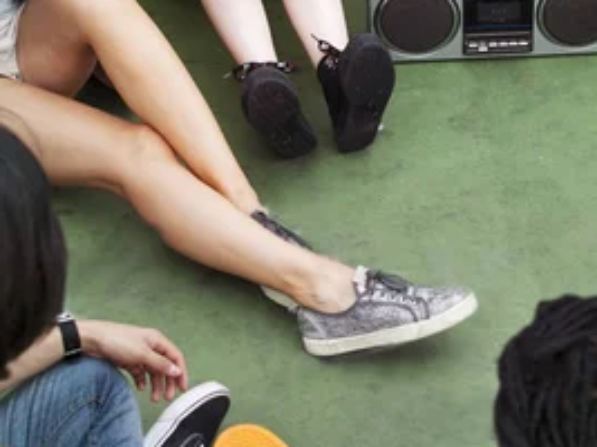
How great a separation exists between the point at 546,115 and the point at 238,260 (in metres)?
0.77

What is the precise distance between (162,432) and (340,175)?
29.2 inches

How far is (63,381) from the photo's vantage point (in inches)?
82.3

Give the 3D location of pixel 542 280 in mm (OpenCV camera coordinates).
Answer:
(425, 99, 2641)

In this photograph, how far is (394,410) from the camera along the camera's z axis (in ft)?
8.05

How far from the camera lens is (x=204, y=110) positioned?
2661mm

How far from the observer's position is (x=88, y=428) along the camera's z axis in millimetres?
2107

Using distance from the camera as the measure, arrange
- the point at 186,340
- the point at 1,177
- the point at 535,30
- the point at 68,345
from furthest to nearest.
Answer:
the point at 535,30
the point at 186,340
the point at 68,345
the point at 1,177

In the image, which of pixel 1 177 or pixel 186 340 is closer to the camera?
pixel 1 177

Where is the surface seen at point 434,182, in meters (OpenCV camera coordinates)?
(0.26, -0.08, 2.86)

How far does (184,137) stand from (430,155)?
1.71 feet

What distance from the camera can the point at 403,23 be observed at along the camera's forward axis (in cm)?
304

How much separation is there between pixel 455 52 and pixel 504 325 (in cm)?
75

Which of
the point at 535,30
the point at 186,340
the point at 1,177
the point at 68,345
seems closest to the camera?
the point at 1,177

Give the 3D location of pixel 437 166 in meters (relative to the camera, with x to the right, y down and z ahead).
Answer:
(0.26, -0.11, 2.89)

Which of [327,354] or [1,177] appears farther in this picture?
[327,354]

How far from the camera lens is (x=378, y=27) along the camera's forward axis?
305 cm

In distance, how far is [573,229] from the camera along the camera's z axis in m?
2.73

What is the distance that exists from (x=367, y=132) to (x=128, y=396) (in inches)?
35.8

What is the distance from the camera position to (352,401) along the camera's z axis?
2.48m

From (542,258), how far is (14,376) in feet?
3.29

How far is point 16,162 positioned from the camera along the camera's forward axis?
1.57 m

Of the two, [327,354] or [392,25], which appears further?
[392,25]
